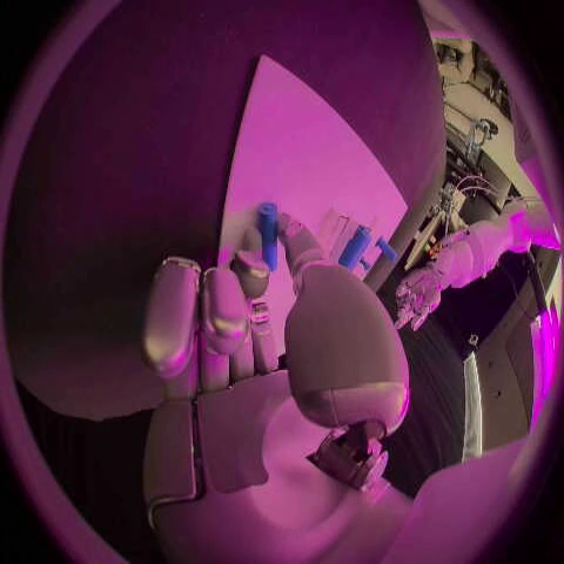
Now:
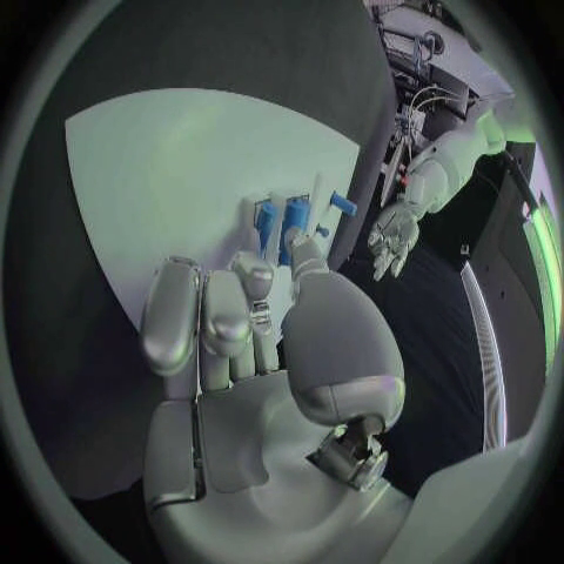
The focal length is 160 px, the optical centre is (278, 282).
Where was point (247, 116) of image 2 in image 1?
[353, 148]
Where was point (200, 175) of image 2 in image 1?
[315, 171]
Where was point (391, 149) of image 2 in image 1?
[427, 219]
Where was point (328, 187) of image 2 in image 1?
[377, 230]
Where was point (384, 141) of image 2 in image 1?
[425, 209]
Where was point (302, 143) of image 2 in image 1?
[374, 187]
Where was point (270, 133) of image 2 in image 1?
[361, 168]
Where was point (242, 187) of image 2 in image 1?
[332, 198]
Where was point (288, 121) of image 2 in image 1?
[372, 165]
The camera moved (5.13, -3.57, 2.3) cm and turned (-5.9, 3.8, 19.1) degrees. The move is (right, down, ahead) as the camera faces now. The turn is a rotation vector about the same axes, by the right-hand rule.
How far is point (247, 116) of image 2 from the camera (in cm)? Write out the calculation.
Match in image 1: (353, 148)
Lens distortion: too large to triangulate
Estimated depth ≈ 9.9 cm
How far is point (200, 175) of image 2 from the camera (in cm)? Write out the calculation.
Match in image 1: (315, 171)
Lens distortion: too large to triangulate
Estimated depth ≈ 9.8 cm
